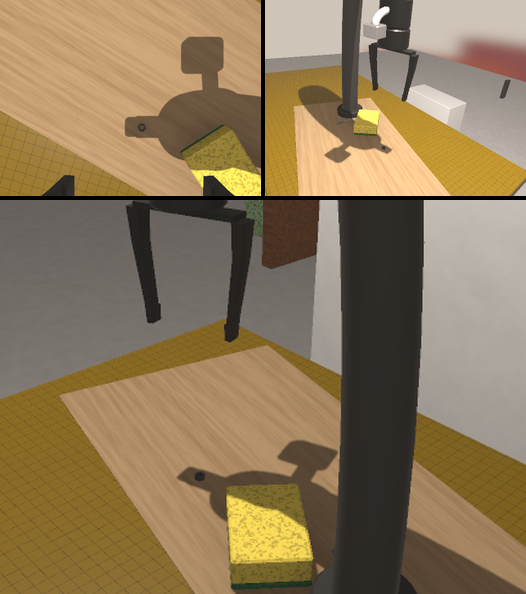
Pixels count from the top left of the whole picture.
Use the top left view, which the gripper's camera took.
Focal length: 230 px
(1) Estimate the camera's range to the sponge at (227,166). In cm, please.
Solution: Looking through the camera, the sponge at (227,166) is about 28.4 cm away.
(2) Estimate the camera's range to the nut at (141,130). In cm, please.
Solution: The nut at (141,130) is at a depth of 31.0 cm.
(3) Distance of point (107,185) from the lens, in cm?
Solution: From where the picture was taken, point (107,185) is about 32.4 cm away.
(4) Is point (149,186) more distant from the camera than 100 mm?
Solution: yes
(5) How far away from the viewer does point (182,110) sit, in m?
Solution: In camera coordinates, point (182,110) has a depth of 0.310 m.
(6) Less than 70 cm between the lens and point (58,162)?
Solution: yes
